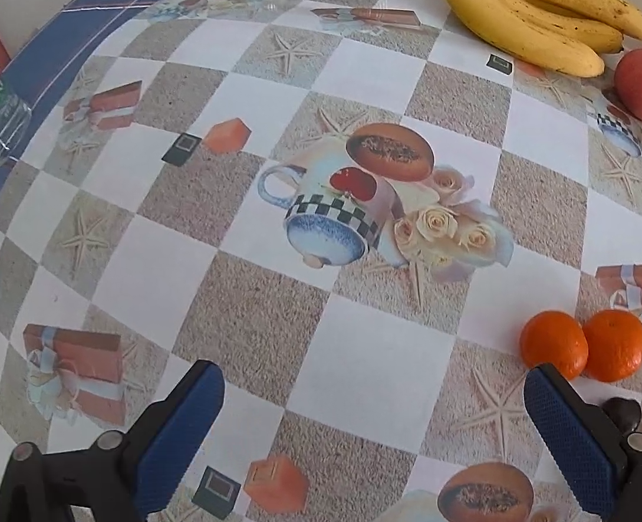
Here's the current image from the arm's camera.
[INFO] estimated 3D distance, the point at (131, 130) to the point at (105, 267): 4.1 inches
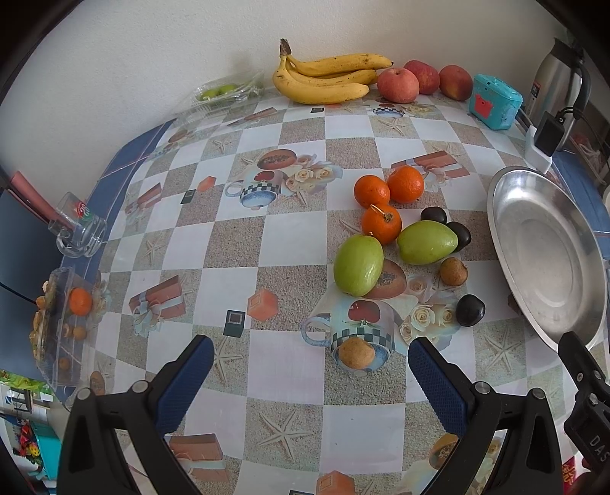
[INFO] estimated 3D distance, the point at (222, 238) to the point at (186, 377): 7.5 inches
